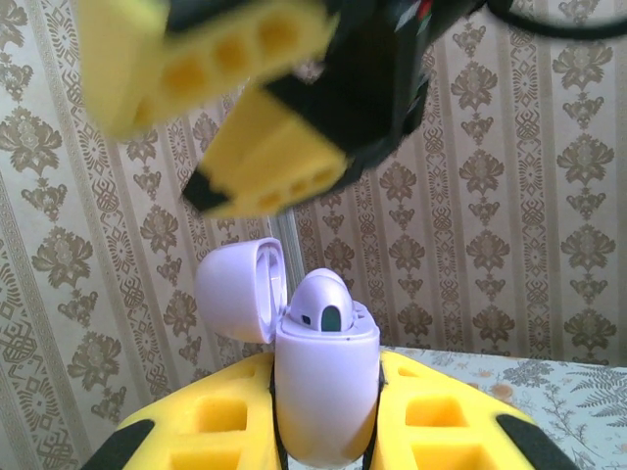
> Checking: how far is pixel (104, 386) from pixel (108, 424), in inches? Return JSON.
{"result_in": 2.0}
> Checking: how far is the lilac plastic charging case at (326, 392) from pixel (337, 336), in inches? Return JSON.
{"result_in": 0.4}
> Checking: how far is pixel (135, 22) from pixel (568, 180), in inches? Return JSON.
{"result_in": 25.4}
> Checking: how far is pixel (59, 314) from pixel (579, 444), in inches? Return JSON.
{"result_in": 24.1}
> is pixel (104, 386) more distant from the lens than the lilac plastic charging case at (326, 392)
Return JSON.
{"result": true}
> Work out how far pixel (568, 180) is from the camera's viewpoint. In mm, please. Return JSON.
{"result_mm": 567}
